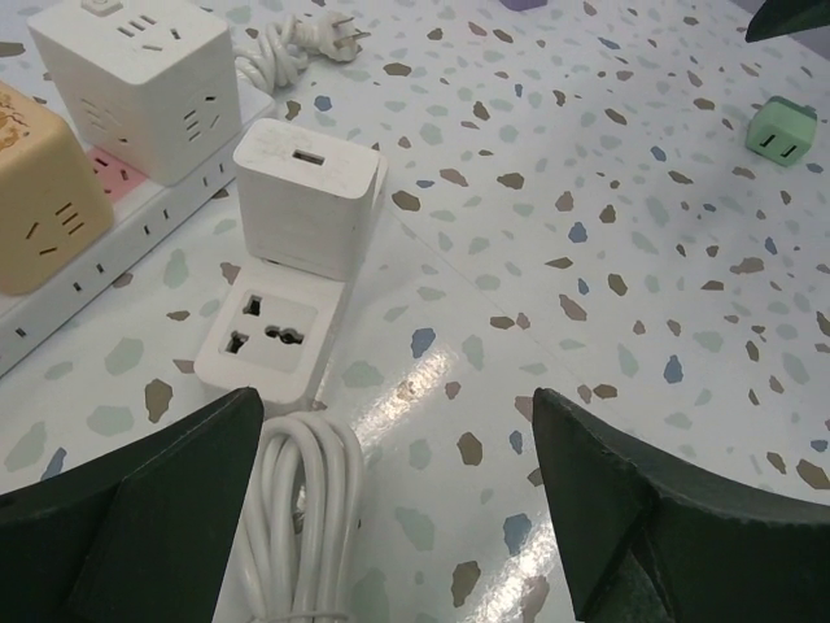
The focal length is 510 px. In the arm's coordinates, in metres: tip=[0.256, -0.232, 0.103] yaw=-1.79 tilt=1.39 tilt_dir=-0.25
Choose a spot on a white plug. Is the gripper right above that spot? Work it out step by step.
White plug: at (306, 182)
Spot straight below the gripper: (372, 477)
Offset right in the image ≈ -0.035 m
Offset up in the image ≈ 0.088 m
Image right, in the arm's axes = (cos(yaw), sin(yaw)) = (cos(-1.79), sin(-1.79)) = (-0.217, -0.976)
Image up, in the arm's axes = (-sin(yaw), cos(yaw)) = (0.976, -0.217)
Move = offset right * image right + offset up * image up = -0.035 * (-0.217, -0.976) + 0.088 * (0.976, -0.217) = (0.093, 0.015) m
Goal = tip + move = (0.256, -0.232) + (0.093, 0.015) = (0.349, -0.217) m
Length of the move = sqrt(0.093^2 + 0.015^2) = 0.094 m
Lined up (within 0.02 m)? 0.094 >= 0.02, so no
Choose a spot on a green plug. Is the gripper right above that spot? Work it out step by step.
Green plug: at (782, 129)
Spot straight below the gripper: (372, 477)
Offset right in the image ≈ 0.307 m
Offset up in the image ≈ 0.270 m
Image right, in the arm's axes = (cos(yaw), sin(yaw)) = (cos(-1.79), sin(-1.79)) = (-0.217, -0.976)
Image up, in the arm's axes = (-sin(yaw), cos(yaw)) = (0.976, -0.217)
Move = offset right * image right + offset up * image up = 0.307 * (-0.217, -0.976) + 0.270 * (0.976, -0.217) = (0.197, -0.358) m
Goal = tip + move = (0.256, -0.232) + (0.197, -0.358) = (0.453, -0.590) m
Length of the move = sqrt(0.197^2 + (-0.358)^2) = 0.409 m
Lined up (within 0.02 m)? 0.409 >= 0.02, so no
